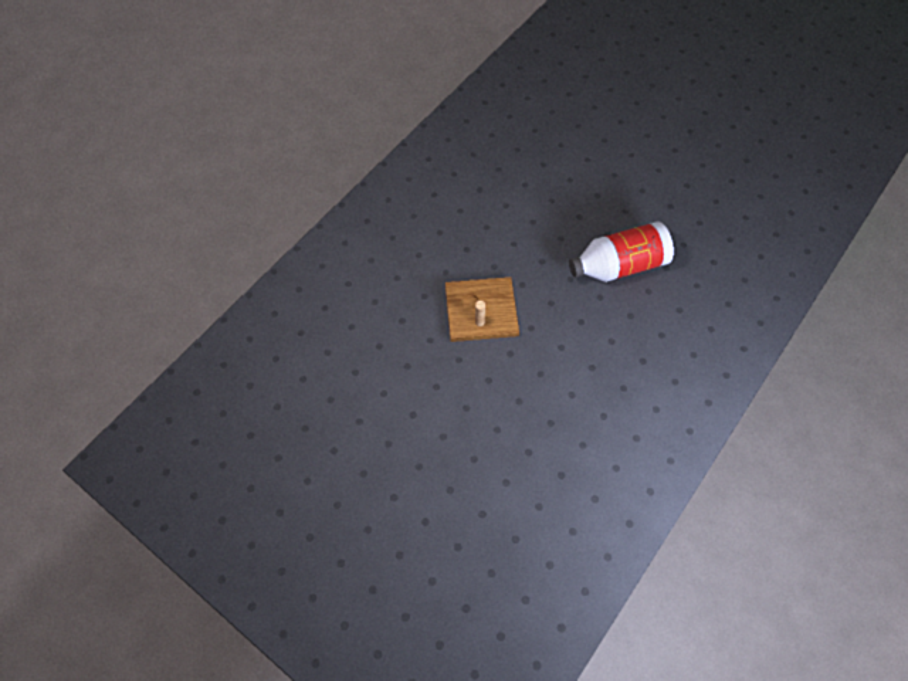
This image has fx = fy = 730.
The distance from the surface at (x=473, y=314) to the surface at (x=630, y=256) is 25.8 centimetres.
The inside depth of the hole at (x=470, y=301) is 0.7 centimetres.
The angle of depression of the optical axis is 63 degrees.
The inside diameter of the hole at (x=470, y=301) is 2.8 centimetres.
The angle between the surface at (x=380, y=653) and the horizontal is 0 degrees.
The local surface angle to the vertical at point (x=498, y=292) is 90 degrees.
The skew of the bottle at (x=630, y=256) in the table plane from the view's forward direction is 72 degrees.
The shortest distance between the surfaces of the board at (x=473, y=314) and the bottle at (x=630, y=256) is 9.3 centimetres.
